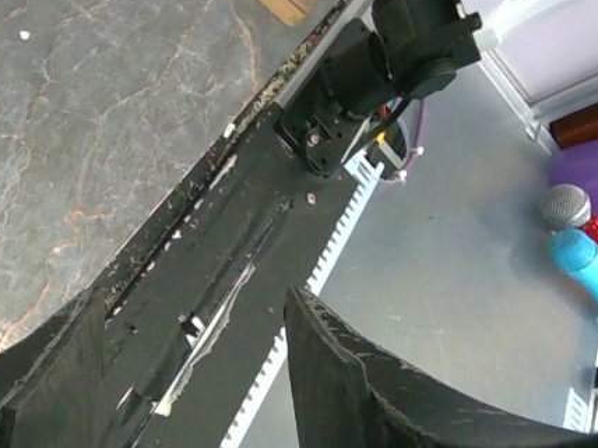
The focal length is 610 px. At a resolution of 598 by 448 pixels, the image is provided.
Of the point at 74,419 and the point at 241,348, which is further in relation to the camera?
the point at 241,348

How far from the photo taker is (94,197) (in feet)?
1.29

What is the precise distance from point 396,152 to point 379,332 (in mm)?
191

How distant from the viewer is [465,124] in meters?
0.74

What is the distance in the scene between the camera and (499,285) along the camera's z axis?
2.256 ft

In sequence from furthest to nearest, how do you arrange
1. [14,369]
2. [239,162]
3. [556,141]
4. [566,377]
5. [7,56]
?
1. [556,141]
2. [566,377]
3. [239,162]
4. [7,56]
5. [14,369]

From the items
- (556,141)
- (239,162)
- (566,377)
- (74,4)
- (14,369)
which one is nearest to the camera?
(14,369)

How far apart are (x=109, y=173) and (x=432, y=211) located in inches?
14.06

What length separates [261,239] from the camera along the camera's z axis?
48.0 cm

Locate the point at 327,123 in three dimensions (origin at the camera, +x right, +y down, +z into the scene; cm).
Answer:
(2.3, -9.1, 55.9)

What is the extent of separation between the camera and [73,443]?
10.1 centimetres

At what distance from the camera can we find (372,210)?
583mm

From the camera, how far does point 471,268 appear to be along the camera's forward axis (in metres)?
0.66

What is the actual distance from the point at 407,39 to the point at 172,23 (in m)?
0.19

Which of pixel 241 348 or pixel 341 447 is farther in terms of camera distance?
pixel 241 348

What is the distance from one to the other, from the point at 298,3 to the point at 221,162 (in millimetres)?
189

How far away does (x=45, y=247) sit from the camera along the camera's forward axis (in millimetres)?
362

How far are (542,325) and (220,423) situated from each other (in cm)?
45.1

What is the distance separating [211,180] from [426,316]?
0.25 m

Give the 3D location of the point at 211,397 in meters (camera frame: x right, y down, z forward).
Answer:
(-0.060, 0.118, 0.409)

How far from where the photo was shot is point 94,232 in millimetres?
388

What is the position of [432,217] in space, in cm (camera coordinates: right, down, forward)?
(13.2, -0.7, 64.3)

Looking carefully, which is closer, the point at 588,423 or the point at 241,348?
the point at 241,348
